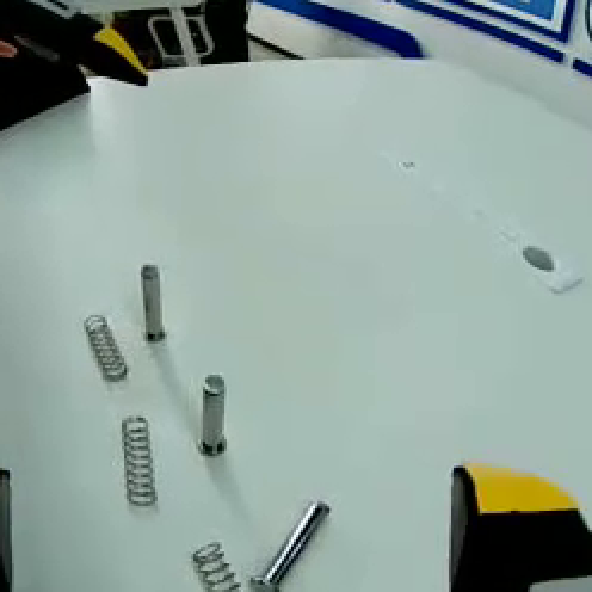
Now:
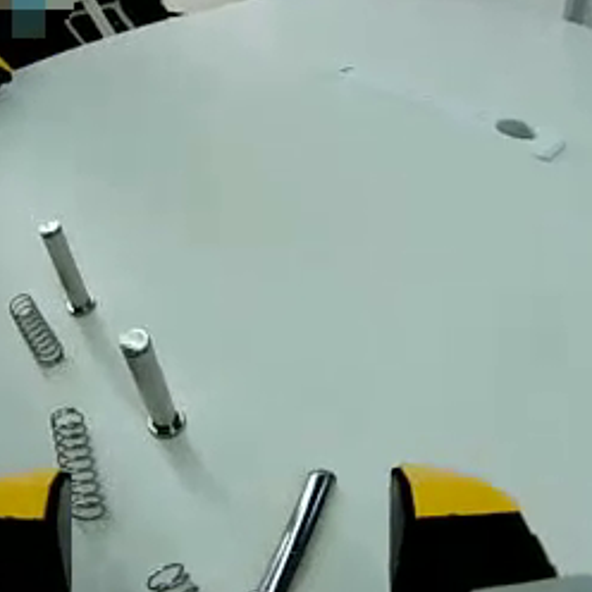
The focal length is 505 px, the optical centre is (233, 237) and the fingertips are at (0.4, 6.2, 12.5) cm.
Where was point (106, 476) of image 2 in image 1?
[158, 474]
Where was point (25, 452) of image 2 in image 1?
[91, 443]
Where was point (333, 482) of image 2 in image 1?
[327, 513]
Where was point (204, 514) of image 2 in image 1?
[229, 516]
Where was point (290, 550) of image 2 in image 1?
[286, 553]
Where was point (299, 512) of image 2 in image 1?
[298, 528]
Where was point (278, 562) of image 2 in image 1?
[276, 560]
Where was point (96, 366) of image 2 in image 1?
[159, 388]
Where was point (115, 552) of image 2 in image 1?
[158, 532]
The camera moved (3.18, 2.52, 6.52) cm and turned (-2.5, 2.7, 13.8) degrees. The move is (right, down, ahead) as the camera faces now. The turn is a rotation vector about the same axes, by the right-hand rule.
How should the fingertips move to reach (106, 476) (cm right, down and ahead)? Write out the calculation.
Same point in image 1: (158, 474)
Lens distortion: too large to triangulate
Estimated depth: about 19.4 cm
Right of the camera: about -5.4 cm
Down from the camera: about 10.2 cm
Offset = (right, down, depth) - fingertips = (-5.4, 10.2, 19.4) - (0.4, 6.2, 12.5) = (-5.8, 4.0, 6.9) cm
Between the fingers? no
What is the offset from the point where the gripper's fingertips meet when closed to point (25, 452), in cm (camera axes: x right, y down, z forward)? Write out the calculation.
Same point in image 1: (91, 443)
Lens distortion: too large to triangulate
Estimated depth: about 20.5 cm
Right of the camera: about -9.7 cm
Down from the camera: about 10.0 cm
Offset = (right, down, depth) - fingertips = (-9.7, 10.0, 20.5) - (0.4, 6.2, 12.5) = (-10.1, 3.8, 8.0) cm
Between the fingers? no
